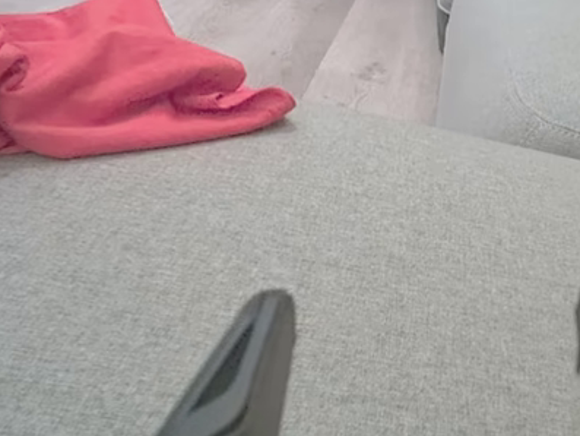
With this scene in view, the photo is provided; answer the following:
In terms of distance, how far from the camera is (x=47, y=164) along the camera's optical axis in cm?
33.2

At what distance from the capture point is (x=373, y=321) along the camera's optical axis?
0.846 feet

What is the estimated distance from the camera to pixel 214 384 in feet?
0.29

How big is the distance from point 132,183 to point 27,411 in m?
0.13

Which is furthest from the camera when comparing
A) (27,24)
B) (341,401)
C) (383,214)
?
(27,24)

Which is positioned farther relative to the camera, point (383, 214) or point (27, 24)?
point (27, 24)

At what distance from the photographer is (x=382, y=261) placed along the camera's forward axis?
29.0 cm

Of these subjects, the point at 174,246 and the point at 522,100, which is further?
the point at 522,100

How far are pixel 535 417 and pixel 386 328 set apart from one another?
0.06 metres

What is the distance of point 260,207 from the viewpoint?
1.042ft

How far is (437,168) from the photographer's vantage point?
38.2 centimetres

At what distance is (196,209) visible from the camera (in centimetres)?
31.1

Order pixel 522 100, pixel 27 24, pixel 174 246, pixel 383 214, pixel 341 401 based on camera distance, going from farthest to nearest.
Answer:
pixel 522 100, pixel 27 24, pixel 383 214, pixel 174 246, pixel 341 401

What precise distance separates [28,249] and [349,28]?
168.5 centimetres

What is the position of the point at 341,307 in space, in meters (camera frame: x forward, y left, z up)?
(0.263, -0.019, -0.033)

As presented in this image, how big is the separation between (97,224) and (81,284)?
38 millimetres

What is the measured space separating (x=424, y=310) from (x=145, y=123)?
171 millimetres

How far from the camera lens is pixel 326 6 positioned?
2.00 meters

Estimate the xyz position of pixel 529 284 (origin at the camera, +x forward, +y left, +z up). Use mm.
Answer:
(286, -100, -28)

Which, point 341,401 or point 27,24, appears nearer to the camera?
point 341,401

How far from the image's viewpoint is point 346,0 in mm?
2087

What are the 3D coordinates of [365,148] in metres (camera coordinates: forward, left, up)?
(0.392, -0.042, 0.038)

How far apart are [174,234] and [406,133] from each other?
18.8cm
